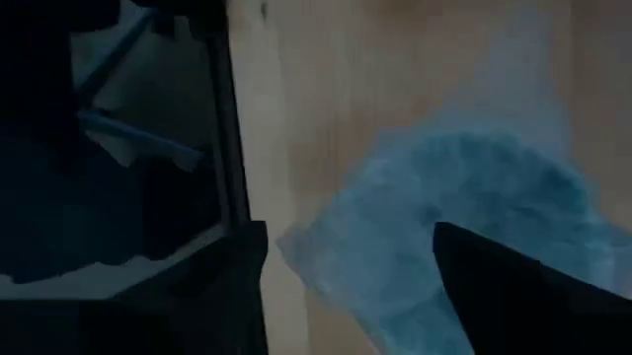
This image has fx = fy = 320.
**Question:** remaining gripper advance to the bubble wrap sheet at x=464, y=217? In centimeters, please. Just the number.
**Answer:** 9.0

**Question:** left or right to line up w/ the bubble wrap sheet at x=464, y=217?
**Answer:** right

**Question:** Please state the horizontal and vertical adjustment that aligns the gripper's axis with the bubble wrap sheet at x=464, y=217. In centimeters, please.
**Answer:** right: 8.5 / down: 4.0

